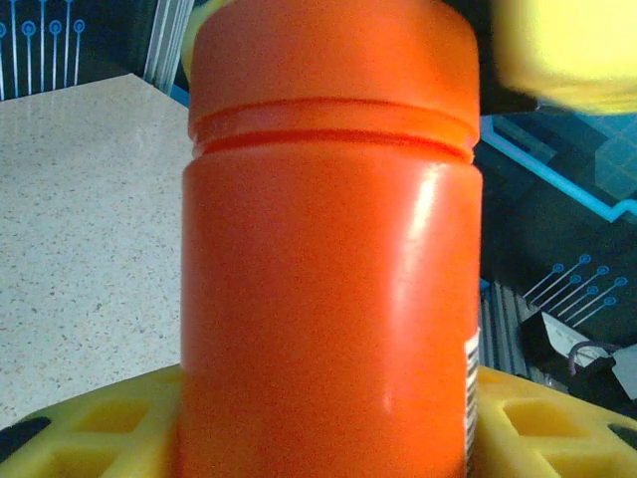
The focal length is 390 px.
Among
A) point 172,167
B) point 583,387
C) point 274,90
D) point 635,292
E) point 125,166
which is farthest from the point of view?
point 635,292

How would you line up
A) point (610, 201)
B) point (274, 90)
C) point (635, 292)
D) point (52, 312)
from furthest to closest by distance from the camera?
point (635, 292), point (610, 201), point (52, 312), point (274, 90)

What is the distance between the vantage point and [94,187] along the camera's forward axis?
442mm

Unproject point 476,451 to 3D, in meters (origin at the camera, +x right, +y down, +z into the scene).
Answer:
(0.024, 0.033, 0.059)

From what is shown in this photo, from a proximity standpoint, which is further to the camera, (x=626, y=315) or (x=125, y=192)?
(x=626, y=315)

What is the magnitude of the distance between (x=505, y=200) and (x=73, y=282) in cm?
61.7

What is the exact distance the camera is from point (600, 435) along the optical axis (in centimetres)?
5.5

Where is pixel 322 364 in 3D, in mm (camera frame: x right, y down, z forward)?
(1, 16, 48)

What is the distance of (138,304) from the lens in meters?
0.36

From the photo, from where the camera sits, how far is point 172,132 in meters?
0.59

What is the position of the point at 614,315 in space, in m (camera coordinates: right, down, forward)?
(0.526, 0.136, 0.680)

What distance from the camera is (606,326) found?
27.37 inches

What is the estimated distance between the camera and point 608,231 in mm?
615

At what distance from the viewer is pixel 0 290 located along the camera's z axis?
12.49 inches

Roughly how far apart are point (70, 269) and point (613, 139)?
707mm

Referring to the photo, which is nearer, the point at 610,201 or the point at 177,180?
the point at 177,180

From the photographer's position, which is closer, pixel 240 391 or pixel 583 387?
pixel 240 391

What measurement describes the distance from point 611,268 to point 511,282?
15.5cm

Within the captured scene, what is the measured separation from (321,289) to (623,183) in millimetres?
706

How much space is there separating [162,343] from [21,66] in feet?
1.31

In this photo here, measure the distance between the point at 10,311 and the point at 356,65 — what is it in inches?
14.66

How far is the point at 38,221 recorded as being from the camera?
0.38 meters

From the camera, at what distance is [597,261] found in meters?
0.64
